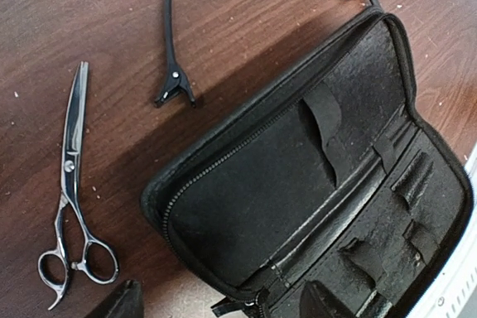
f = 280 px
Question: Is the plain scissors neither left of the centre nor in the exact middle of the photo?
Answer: no

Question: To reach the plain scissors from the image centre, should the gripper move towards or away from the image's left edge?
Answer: towards

